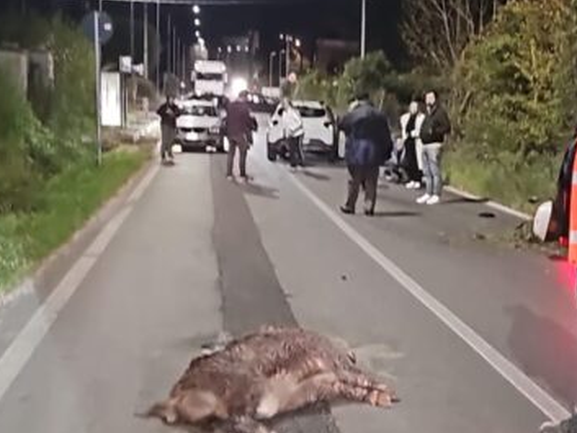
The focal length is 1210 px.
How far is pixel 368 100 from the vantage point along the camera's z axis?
19.2 m

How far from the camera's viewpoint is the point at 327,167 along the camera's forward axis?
32190 mm

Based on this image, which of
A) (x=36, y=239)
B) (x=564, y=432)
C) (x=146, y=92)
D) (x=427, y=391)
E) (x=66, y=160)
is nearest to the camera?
(x=564, y=432)

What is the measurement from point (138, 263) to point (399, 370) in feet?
17.7

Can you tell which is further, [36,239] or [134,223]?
[134,223]

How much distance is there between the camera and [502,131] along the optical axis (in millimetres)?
23596

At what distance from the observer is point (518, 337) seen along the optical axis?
28.4 feet

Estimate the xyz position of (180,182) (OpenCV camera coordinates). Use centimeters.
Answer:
(-217, -69, 2499)

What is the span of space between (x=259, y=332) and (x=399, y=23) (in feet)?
118

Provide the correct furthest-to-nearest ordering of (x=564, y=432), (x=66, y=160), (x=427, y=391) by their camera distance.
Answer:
(x=66, y=160) → (x=427, y=391) → (x=564, y=432)

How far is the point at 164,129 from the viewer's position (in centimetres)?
3589

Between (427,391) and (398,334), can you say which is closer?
(427,391)

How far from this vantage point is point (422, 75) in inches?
1427

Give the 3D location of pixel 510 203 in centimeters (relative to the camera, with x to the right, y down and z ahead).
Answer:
(371, -22, 1995)

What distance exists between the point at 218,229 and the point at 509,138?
30.5ft

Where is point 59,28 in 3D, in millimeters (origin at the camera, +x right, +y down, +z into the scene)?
(-6377, -5267, 34880)

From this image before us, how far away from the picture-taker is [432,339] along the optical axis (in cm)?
857

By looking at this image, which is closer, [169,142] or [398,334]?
[398,334]

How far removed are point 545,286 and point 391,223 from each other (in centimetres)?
600

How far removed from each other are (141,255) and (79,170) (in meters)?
12.2

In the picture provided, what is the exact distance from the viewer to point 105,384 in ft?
23.6

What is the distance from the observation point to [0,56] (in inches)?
1011

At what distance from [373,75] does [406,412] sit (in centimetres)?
4073
